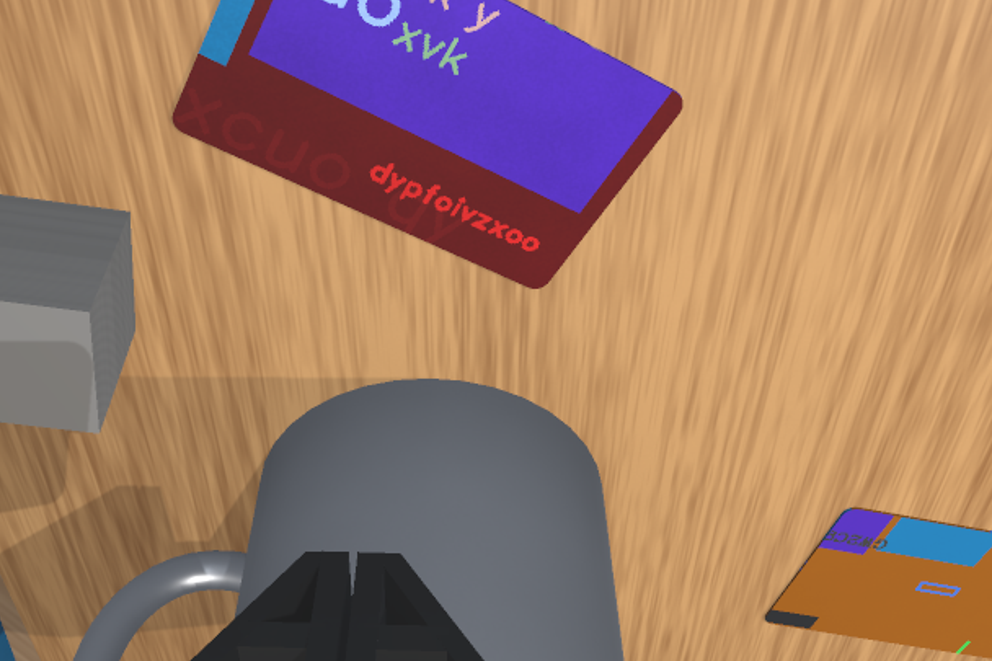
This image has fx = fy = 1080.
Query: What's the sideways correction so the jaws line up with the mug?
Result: right 1.2 centimeters
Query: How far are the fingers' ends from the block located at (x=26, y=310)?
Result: 11.3 centimeters
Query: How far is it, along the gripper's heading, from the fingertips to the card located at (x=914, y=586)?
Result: 11.9 centimeters
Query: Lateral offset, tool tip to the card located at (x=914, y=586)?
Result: right 14.1 centimeters
